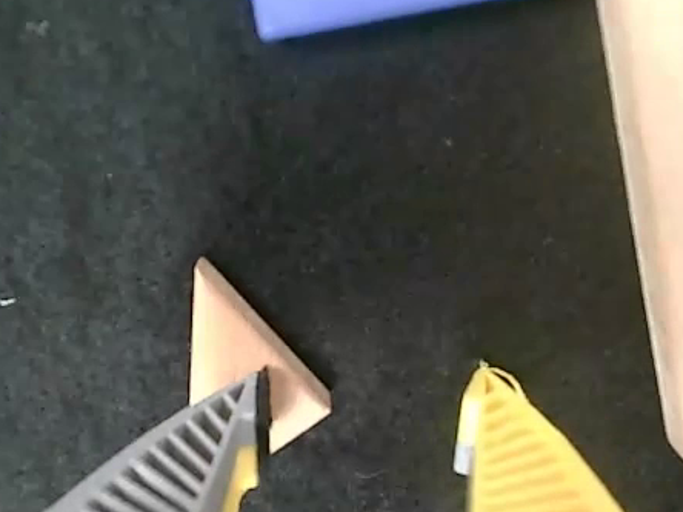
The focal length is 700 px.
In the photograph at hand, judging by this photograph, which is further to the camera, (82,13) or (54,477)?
(54,477)

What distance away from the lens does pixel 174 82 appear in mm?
106

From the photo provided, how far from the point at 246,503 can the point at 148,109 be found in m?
0.07

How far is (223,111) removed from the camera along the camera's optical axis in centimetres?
10.8

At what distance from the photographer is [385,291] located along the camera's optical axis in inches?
4.68

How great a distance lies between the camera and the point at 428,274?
118 millimetres

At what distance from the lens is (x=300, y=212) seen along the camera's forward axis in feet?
0.37

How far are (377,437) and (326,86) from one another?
63 mm

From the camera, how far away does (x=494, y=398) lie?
11.7cm

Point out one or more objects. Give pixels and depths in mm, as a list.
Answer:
- wooden tray (656, 236): 111 mm
- small tan triangle (237, 345): 118 mm

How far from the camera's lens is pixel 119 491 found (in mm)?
91

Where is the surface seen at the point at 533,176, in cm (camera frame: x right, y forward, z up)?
(3.0, 11.4, 1.3)

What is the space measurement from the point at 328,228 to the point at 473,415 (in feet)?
0.13

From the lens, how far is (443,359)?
4.87 inches

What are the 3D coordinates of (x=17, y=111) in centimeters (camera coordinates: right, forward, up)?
(-5.0, 10.6, 2.2)

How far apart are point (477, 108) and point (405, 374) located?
0.153 feet
